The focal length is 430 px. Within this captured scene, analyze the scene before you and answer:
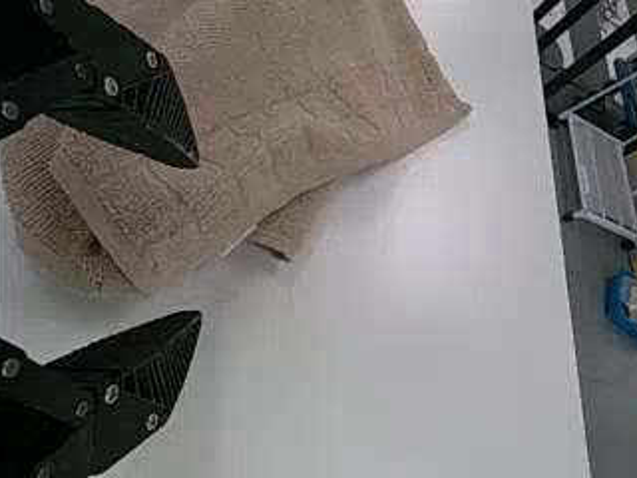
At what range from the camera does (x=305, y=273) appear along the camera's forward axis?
0.872ft

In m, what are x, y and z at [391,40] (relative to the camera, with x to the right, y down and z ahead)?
(0.062, -0.169, 0.363)

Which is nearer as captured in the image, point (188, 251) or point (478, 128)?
point (188, 251)

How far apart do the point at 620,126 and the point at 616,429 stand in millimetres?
1534

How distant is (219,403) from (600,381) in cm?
170.7

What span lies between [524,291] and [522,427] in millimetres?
105

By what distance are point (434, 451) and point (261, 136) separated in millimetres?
220

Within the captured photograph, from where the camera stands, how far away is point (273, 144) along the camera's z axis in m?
0.262

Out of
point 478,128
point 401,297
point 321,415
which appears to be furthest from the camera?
point 478,128

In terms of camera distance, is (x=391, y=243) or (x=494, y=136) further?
(x=494, y=136)

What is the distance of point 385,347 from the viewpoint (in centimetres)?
27.2

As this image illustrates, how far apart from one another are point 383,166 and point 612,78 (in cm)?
273.2

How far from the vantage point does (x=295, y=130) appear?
0.893 ft

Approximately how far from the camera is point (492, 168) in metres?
0.379

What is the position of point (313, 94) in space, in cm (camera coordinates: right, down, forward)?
(-0.3, -10.1, 30.4)

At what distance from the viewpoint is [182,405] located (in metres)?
0.215

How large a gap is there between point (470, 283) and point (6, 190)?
287 mm

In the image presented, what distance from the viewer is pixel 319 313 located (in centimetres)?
26.1

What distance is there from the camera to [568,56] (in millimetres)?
2229

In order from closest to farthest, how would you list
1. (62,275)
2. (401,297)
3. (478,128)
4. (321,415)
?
(62,275)
(321,415)
(401,297)
(478,128)

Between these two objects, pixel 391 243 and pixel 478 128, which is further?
pixel 478 128

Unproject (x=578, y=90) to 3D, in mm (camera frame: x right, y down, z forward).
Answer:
(1358, -777, 2130)

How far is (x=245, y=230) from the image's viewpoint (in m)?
0.243
